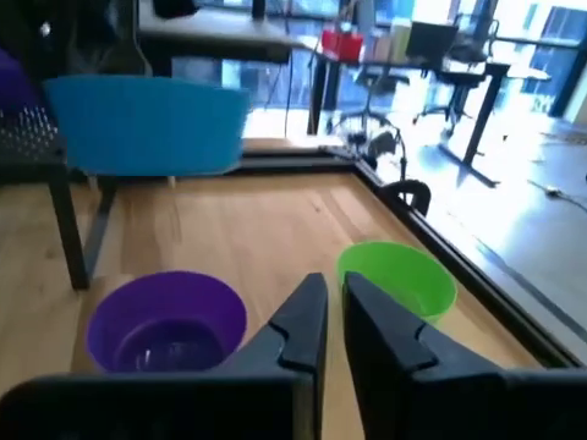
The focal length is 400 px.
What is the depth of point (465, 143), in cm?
371.5
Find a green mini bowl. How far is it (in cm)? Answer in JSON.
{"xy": [405, 273], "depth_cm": 43.8}
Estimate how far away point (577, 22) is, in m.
4.407
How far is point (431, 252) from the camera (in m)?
0.521
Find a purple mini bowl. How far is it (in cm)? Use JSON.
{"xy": [168, 323], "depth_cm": 35.7}
